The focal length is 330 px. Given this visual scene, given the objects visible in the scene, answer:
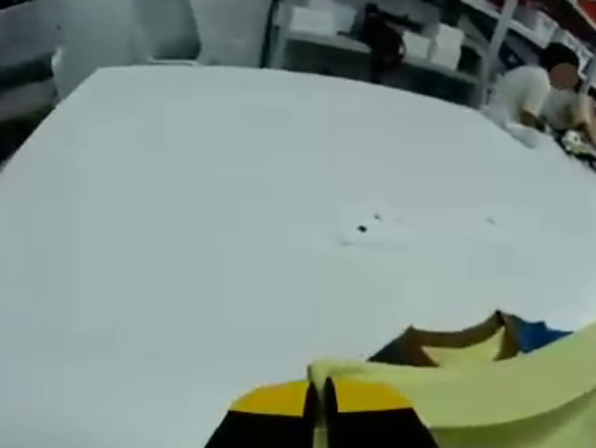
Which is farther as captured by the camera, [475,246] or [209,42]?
[209,42]

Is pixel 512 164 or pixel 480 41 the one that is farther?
pixel 480 41

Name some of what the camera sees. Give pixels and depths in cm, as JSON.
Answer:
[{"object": "white worktop", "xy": [173, 217], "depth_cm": 32.1}]

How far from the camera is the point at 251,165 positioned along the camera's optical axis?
417 mm

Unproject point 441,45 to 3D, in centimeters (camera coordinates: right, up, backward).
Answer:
(97.0, 125.0, -190.3)

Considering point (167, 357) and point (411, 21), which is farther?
point (411, 21)

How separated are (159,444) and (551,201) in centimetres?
77.1

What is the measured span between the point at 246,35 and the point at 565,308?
7.901 feet

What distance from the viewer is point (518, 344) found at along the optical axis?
0.853 feet

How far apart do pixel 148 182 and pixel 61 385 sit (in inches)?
9.65

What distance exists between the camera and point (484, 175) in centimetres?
56.0

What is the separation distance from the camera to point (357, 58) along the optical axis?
2.209 meters

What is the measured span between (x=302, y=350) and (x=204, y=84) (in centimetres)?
58.3

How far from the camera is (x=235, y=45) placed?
2110 mm

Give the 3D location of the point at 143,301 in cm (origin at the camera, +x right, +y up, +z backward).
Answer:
(-12.5, -6.1, -24.2)

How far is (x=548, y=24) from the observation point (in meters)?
1.743

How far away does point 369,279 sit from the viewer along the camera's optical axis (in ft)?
1.003

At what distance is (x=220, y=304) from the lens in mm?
256
